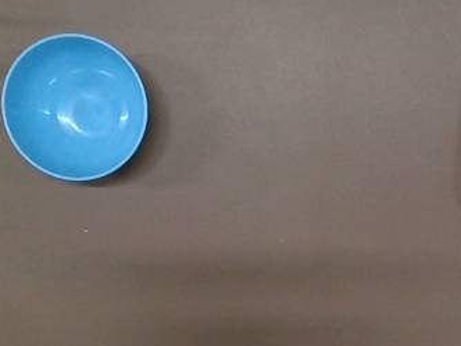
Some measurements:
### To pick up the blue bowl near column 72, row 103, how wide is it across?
13.2 cm

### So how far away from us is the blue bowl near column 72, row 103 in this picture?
53.3 cm

